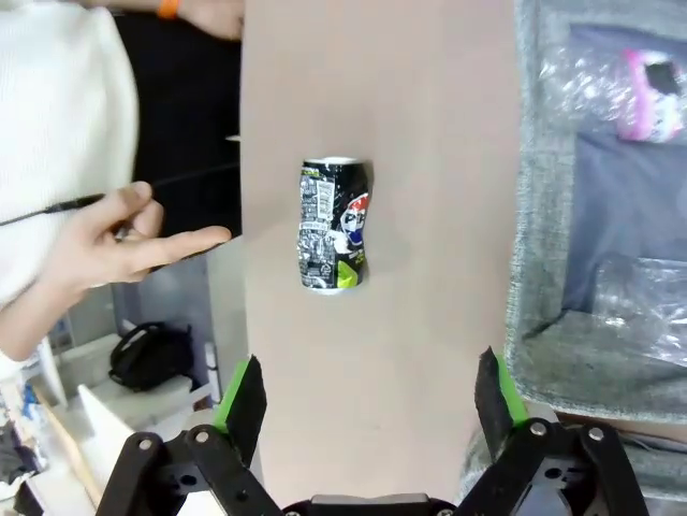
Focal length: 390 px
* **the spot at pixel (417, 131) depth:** 12 in.
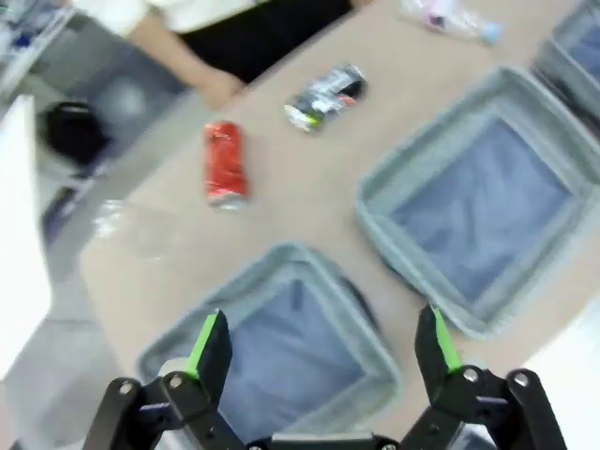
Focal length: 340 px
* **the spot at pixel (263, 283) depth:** 17 in.
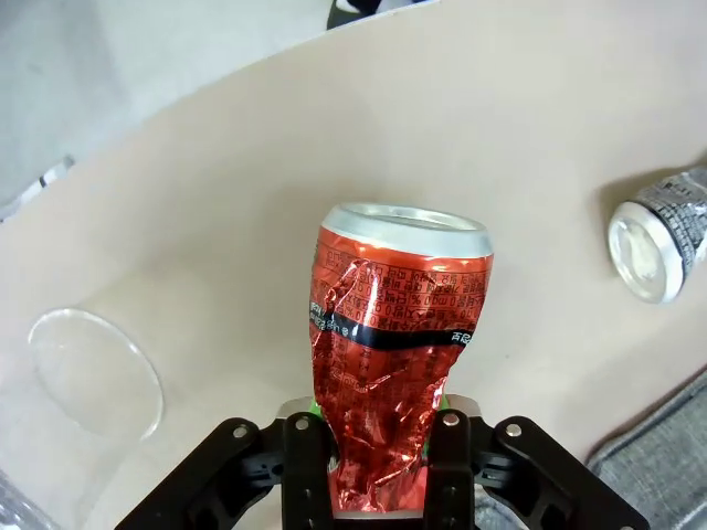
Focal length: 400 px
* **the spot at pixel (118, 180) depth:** 6 in.
